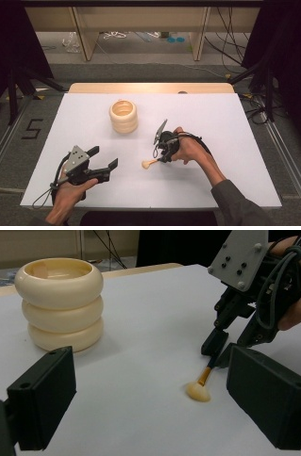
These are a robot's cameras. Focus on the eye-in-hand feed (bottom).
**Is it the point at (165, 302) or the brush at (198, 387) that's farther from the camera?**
point at (165, 302)

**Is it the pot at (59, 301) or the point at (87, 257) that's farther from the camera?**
point at (87, 257)

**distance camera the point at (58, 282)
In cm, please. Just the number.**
20.9

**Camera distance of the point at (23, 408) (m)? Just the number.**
0.063

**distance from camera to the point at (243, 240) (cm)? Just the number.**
20.0

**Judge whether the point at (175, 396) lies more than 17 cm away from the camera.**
Yes.

